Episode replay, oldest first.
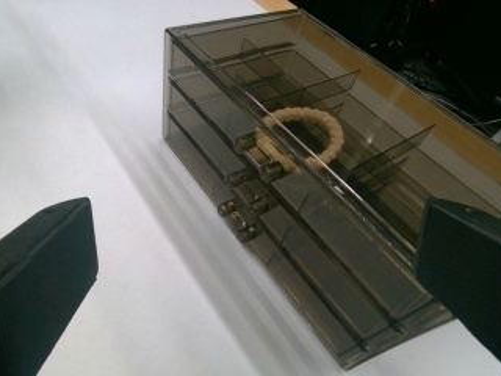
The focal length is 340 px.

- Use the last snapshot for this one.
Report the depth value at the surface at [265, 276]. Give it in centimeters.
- 25 cm
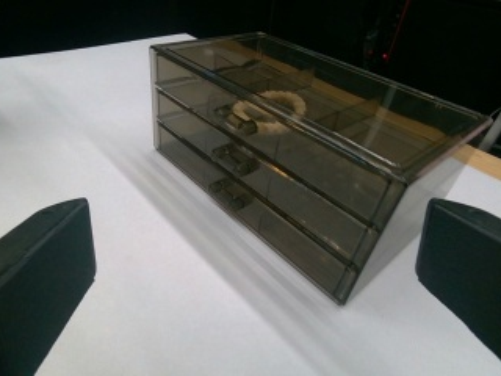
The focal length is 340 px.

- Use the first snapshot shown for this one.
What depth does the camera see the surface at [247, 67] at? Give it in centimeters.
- 30 cm
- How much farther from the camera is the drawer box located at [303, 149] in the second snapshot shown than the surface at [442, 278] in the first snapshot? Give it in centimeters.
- 12 cm
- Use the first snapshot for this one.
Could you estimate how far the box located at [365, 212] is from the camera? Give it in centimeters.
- 16 cm
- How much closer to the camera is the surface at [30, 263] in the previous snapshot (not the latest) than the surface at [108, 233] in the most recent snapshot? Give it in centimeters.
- 19 cm
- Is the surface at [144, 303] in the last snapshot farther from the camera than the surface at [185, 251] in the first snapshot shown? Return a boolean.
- False
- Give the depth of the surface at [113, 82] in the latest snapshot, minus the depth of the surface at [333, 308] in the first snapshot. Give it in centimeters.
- 27 cm
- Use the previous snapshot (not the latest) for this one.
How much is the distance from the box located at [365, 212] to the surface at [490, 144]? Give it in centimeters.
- 12 cm
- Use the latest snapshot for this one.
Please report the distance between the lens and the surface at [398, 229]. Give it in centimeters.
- 22 cm
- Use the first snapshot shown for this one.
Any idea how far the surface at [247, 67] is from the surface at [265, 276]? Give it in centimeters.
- 18 cm
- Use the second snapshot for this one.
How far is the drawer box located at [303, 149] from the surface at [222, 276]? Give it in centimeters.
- 10 cm
